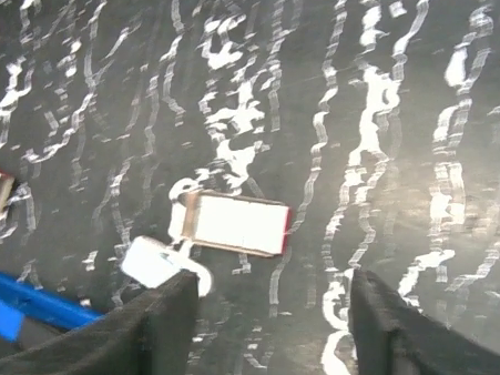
the long blue stapler lateral offset from jaws	left by 0.191 m
depth reading for the long blue stapler	0.354 m
